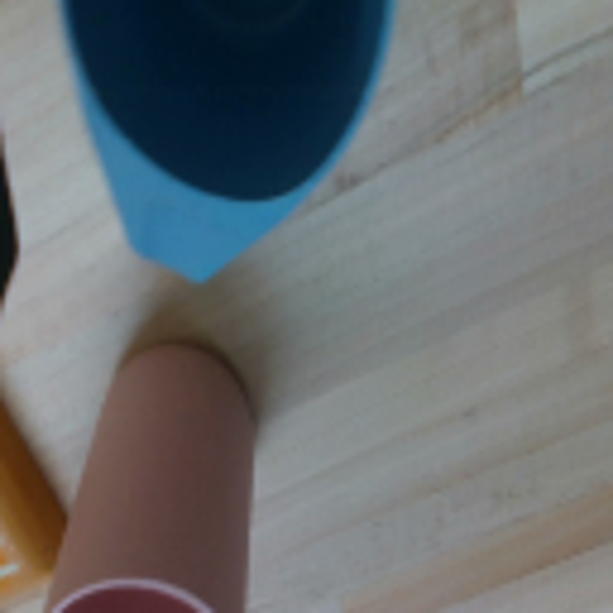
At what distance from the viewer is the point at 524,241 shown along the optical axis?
26.1 cm

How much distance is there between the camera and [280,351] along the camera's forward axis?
27.8 cm

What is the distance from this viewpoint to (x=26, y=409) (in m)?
0.286

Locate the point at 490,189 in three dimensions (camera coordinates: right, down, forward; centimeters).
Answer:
(7.7, -3.7, 25.1)

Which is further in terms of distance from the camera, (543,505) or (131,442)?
(543,505)

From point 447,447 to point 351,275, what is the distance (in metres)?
0.092

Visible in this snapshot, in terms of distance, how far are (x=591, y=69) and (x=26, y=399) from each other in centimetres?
27.1

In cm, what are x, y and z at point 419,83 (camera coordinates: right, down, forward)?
(4.4, -6.5, 23.3)

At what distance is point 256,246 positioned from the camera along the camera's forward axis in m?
0.257

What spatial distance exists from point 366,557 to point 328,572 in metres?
0.023

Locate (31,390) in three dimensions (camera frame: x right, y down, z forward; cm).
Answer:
(-13.1, 3.0, 28.3)

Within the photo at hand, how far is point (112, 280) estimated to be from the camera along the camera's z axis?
26.2 centimetres

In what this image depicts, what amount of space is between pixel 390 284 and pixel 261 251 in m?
0.059

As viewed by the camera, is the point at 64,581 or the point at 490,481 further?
the point at 490,481

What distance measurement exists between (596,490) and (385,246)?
164mm

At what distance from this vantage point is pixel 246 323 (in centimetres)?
27.2

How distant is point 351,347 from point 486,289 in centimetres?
6.4

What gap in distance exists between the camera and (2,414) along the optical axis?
282 millimetres

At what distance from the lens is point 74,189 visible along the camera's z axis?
0.806 ft

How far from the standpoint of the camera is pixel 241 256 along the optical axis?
0.259 m
